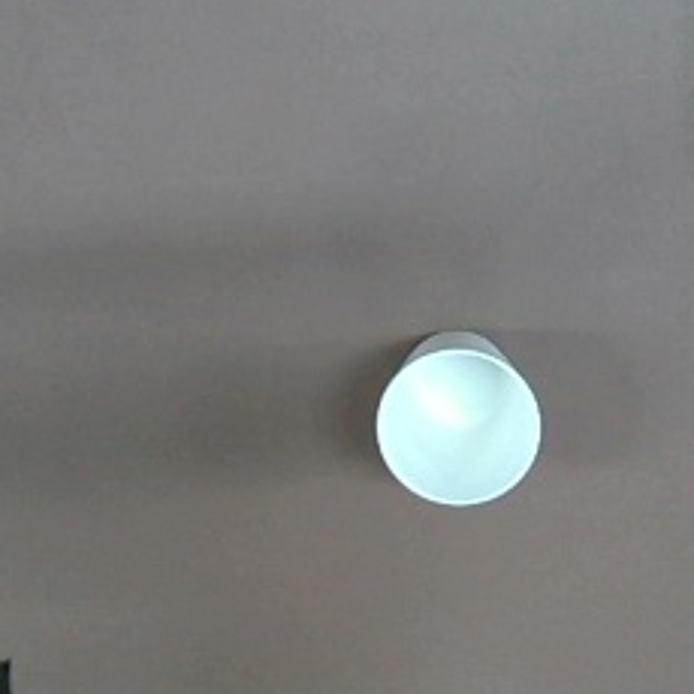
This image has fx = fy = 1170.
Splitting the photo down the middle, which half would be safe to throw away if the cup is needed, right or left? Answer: Left.
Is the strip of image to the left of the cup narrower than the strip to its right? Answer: No.
